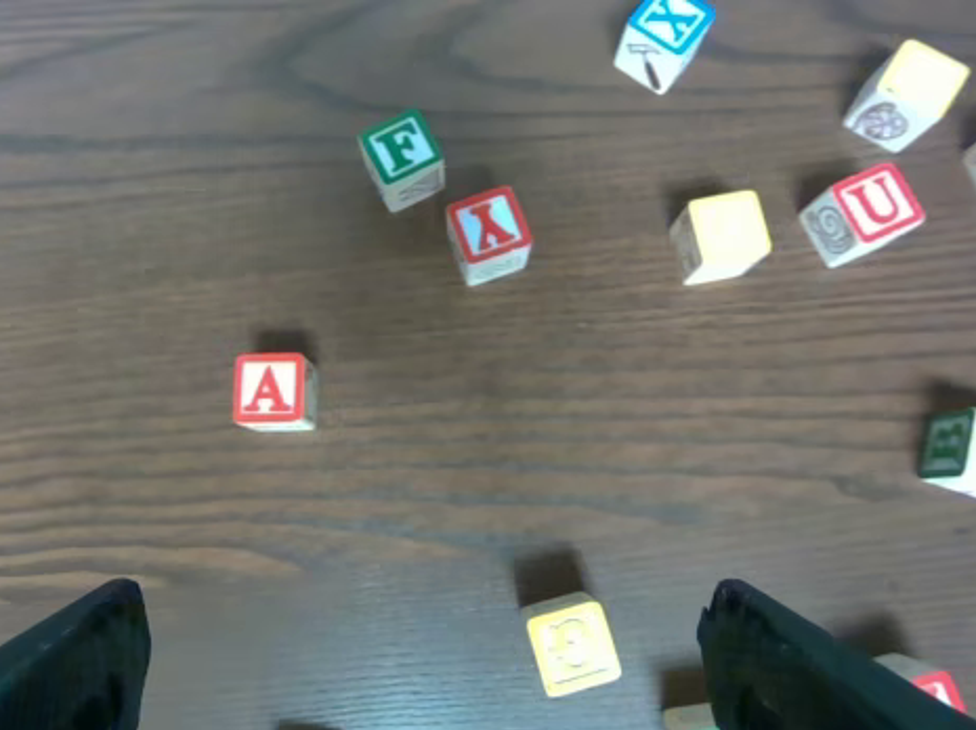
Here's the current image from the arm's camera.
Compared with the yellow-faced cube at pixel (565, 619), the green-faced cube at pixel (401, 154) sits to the left in the photo.
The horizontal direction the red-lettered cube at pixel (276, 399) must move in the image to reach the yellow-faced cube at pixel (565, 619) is right.
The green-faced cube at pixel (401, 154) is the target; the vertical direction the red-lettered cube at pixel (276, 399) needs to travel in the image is up.
